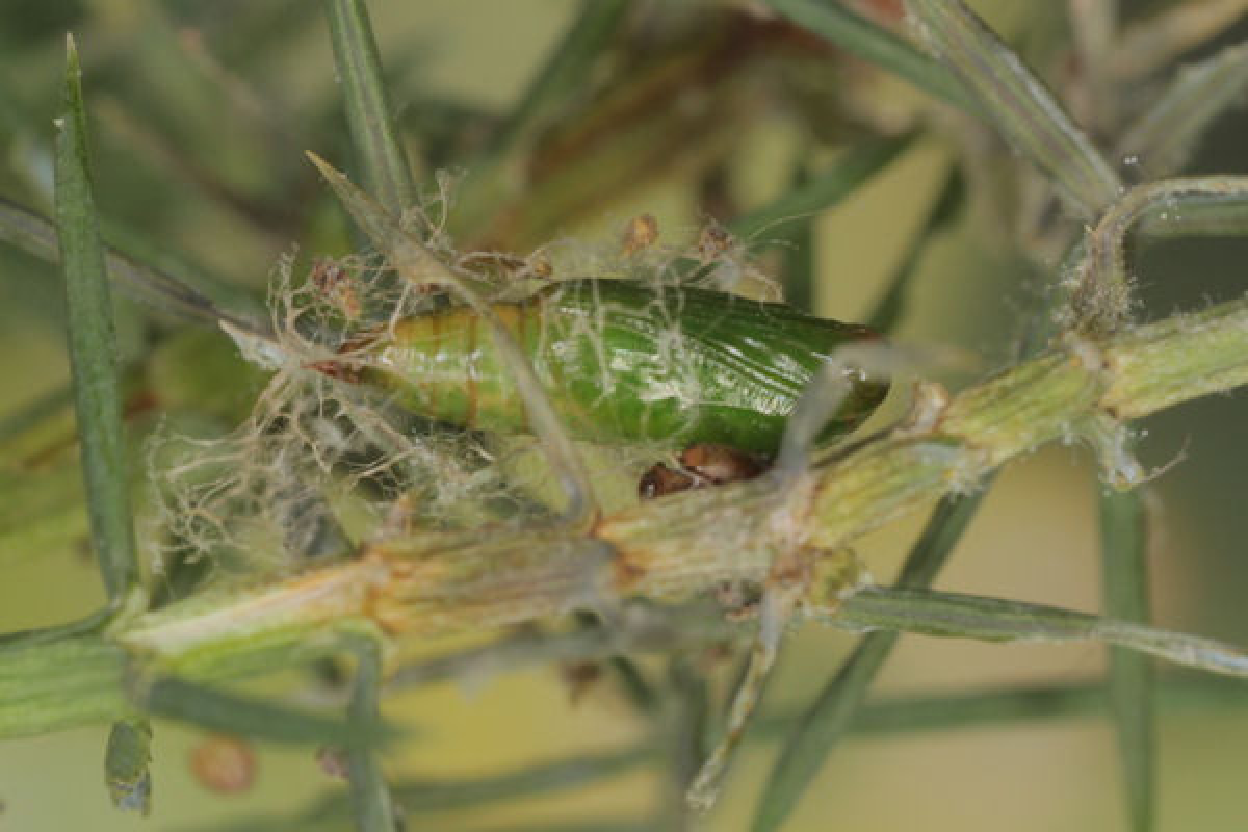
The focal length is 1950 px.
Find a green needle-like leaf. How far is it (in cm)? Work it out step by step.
Pixel: (94, 342)
Endpoints: (69, 38), (119, 604)
Size in pixels = √((119 - 69)² + (604 - 38)²) = 568 px
True size ≈ 1.2 cm
Distance from the camera = focal length · true size / size in pixels = 1950 · 1.2 / 568 = 4.1 cm
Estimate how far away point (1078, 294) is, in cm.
4.5
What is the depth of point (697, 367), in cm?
4.3
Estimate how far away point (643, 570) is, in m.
0.042
